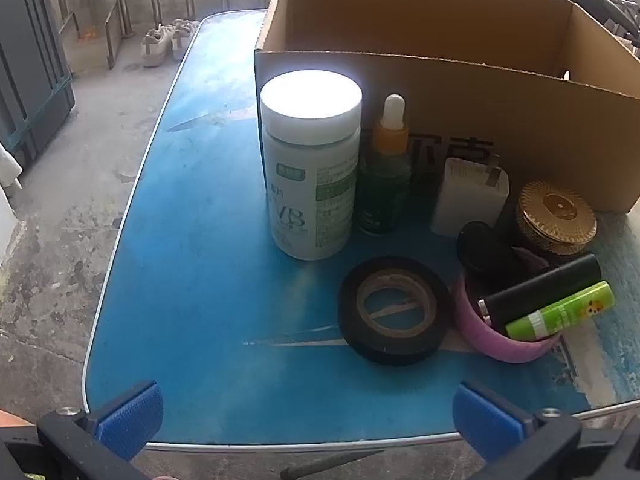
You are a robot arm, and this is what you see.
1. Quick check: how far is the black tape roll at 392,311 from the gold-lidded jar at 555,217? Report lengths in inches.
Best guess: 4.9 inches.
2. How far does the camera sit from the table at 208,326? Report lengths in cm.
The camera is 26.0 centimeters from the table at 208,326.
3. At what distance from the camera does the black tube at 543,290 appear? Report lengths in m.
About 0.227 meters.
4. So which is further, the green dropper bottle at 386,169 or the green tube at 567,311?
Looks like the green dropper bottle.
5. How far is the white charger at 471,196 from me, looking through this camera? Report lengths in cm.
I'd say 27.0 centimeters.
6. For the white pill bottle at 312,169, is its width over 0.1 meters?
nope
